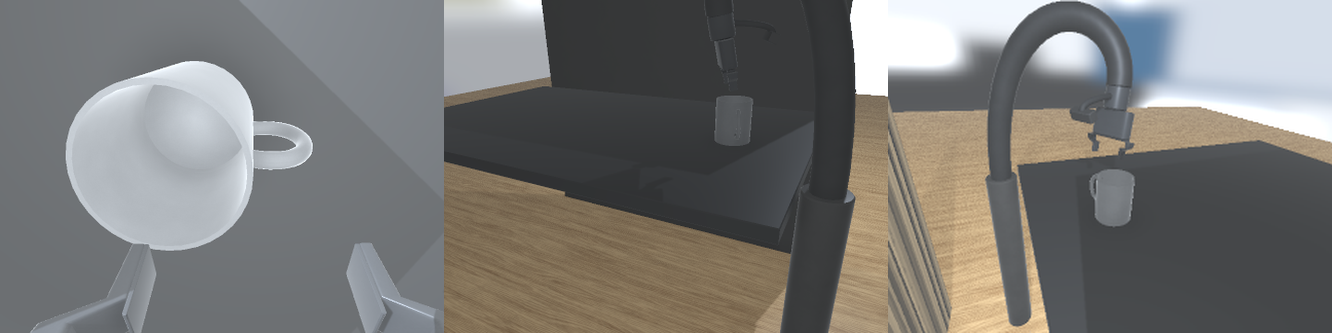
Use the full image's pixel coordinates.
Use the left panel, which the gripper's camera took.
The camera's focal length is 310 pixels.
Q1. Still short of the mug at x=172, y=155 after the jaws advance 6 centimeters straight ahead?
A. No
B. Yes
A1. B.

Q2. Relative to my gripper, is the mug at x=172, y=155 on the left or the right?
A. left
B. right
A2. A.

